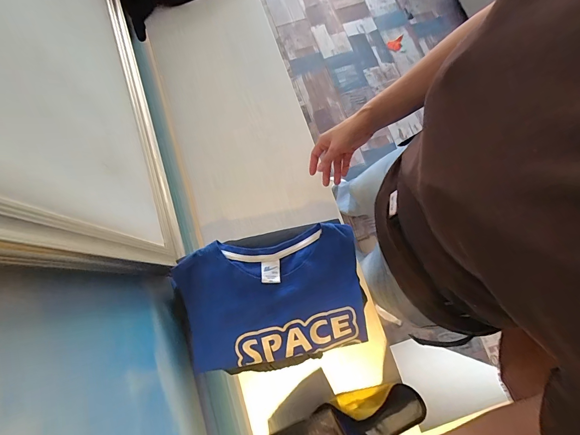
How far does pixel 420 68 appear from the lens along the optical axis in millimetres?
460

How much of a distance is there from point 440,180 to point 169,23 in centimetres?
84.1

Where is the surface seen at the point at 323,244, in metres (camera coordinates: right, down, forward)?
(0.052, 0.043, 0.481)

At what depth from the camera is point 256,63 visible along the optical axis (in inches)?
46.33

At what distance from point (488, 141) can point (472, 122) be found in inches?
0.81

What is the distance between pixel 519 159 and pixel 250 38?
106.6cm

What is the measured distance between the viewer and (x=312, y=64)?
150.5 centimetres

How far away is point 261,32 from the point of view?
1.08 meters

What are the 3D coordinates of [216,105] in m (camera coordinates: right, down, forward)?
(-0.287, -0.437, 1.211)

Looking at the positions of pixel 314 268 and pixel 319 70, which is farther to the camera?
pixel 319 70

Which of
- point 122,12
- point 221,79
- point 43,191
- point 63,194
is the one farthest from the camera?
point 221,79

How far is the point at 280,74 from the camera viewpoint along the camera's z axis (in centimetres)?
132.3

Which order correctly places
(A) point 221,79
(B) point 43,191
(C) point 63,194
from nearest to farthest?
1. (B) point 43,191
2. (C) point 63,194
3. (A) point 221,79

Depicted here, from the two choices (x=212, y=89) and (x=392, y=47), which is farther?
(x=392, y=47)

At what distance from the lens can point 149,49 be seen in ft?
2.75

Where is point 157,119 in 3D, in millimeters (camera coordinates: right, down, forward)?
(-462, -344, 1085)

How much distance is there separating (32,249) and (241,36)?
1.01 m

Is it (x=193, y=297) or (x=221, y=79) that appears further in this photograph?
(x=221, y=79)

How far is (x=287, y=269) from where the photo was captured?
1.565 ft

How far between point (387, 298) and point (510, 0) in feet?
1.42

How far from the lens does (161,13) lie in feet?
2.47

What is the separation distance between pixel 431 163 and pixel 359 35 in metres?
1.56

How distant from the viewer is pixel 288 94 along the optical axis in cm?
142.8
